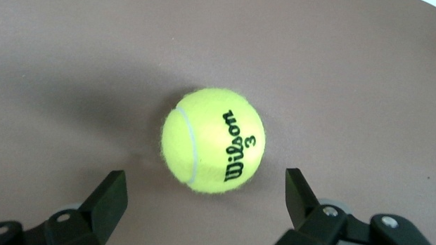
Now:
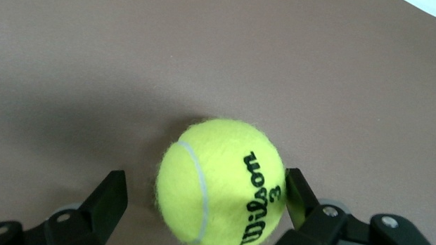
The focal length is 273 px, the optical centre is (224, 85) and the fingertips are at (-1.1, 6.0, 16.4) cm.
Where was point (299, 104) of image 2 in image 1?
[284, 78]
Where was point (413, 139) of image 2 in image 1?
[386, 107]
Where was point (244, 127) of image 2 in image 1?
[226, 92]
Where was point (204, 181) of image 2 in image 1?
[193, 133]
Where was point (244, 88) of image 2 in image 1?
[235, 65]
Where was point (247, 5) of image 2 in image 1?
out of view
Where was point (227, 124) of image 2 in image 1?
[212, 91]
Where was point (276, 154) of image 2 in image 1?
[253, 113]
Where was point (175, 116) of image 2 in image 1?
[177, 89]
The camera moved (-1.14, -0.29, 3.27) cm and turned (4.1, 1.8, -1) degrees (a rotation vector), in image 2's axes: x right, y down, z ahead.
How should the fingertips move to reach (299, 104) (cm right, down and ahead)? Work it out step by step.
In image 1: (284, 78)
Lens distortion: small
With the camera's turn undone = (284, 78) rotated by (-4.1, -1.8, 1) degrees = (275, 98)
Disparity in x = 275 - 299 = -24 px
Pixels from centre = 275 - 224 = 51 px
Depth = (focal length * move right - pixels from centre * move ahead) / disparity = (273 * (-1.14) - 51 * 3.27) / (-24) = (-311.22 - 166.77) / (-24) = -477.99 / (-24) = 19.9 cm
Right of the camera = (x - centre x) * depth / focal length = (299 - 224) * 19.9 / 273 = 5.5 cm
Down from the camera = (y - centre y) * depth / focal length = (104 - 85) * 19.9 / 273 = 1.4 cm
From the fingertips = (right, down, depth) - fingertips = (5.5, 1.4, 19.9) - (-1.1, 6.0, 16.4) = (6.6, -4.6, 3.5) cm
Between the fingers? no
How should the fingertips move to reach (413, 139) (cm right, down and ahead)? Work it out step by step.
In image 1: (386, 107)
Lens distortion: small
With the camera's turn undone = (386, 107) rotated by (-4.1, -1.8, 1) degrees = (375, 129)
Disparity in x = 375 - 413 = -38 px
Pixels from centre = 375 - 224 = 151 px
Depth = (focal length * move right - pixels from centre * move ahead) / disparity = (273 * (-1.14) - 151 * 3.27) / (-38) = (-311.22 - 493.77) / (-38) = -804.99 / (-38) = 21.2 cm
Right of the camera: about 14.8 cm
Down from the camera: about 4.3 cm
From the fingertips = (right, down, depth) - fingertips = (14.8, 4.3, 21.2) - (-1.1, 6.0, 16.4) = (15.9, -1.7, 4.8) cm
Between the fingers? no
